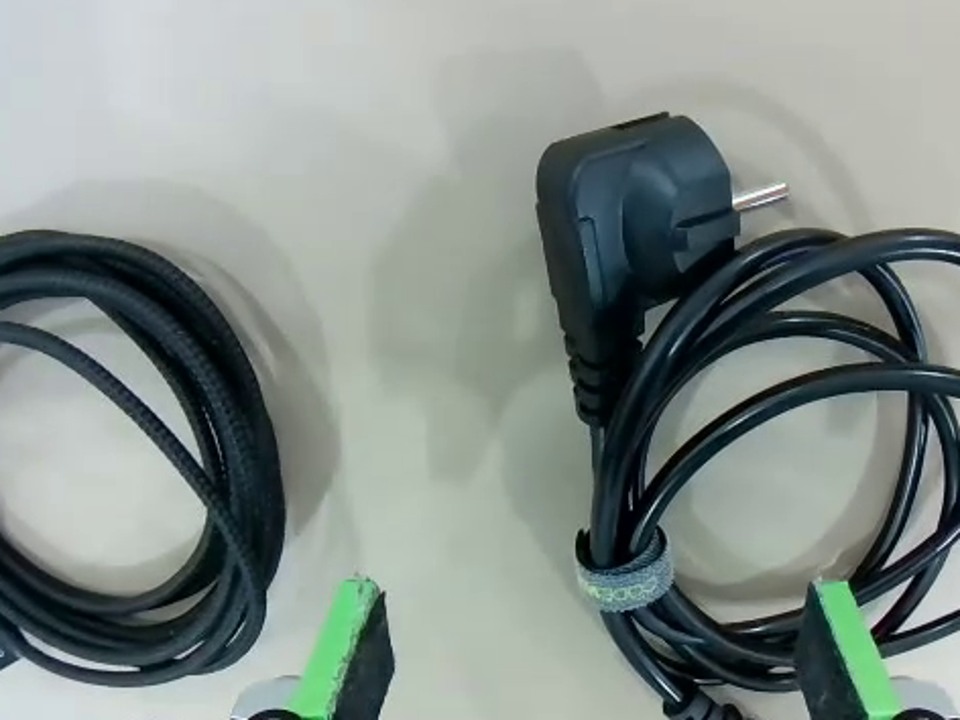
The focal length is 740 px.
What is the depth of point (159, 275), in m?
0.139
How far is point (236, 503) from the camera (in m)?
0.150
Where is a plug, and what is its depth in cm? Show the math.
Position in the image: (637, 210)
Opposite edges: (537, 185), (675, 295)
Size in the image = sqrt((675 - 537)**2 + (295 - 185)**2) = 176 px
Real size ~ 3.3 cm
Distance = focal length * real size / size in the image = 740 * 3.3 / 176 = 13.9 cm
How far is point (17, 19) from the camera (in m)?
0.123
